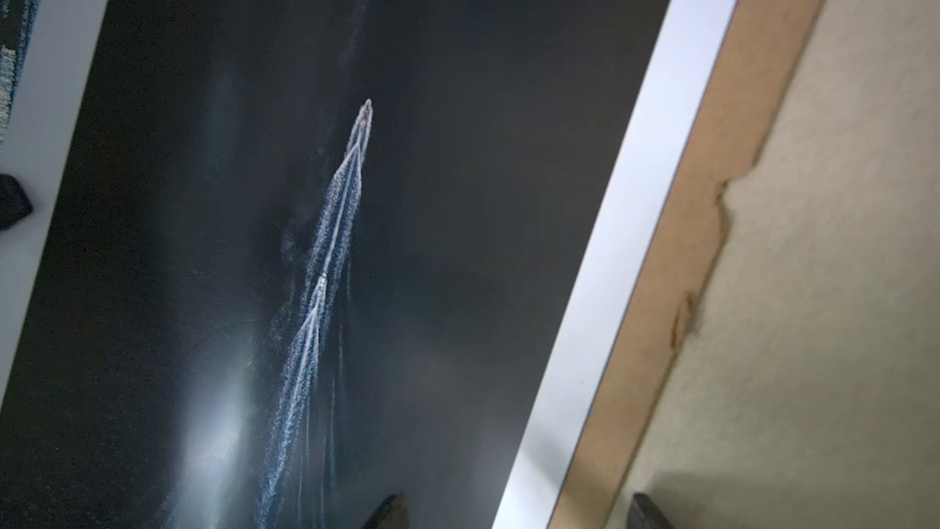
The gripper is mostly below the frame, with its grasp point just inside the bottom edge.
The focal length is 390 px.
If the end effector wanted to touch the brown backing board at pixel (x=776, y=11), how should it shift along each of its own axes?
5.9 cm right, 10.3 cm up, 4.2 cm forward.
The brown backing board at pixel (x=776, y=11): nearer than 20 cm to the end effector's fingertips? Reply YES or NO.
YES.
